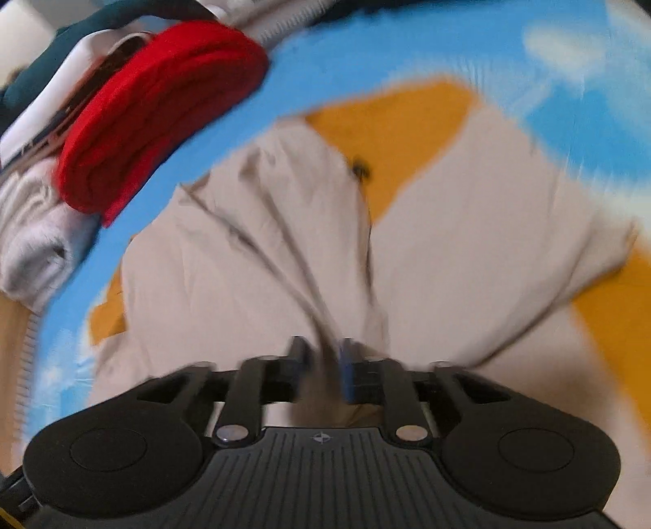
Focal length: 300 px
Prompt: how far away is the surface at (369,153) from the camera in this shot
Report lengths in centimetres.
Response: 28.3 cm, roughly.

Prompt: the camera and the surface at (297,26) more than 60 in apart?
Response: Nope

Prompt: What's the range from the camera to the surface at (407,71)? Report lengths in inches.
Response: It's roughly 13.8 in from the lens.

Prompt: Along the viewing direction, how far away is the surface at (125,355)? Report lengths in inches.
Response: Looks like 12.0 in.

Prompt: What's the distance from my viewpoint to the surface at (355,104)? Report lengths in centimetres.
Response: 32.8 cm.

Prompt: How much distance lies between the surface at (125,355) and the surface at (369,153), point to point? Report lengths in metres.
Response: Straight line: 0.361 m.

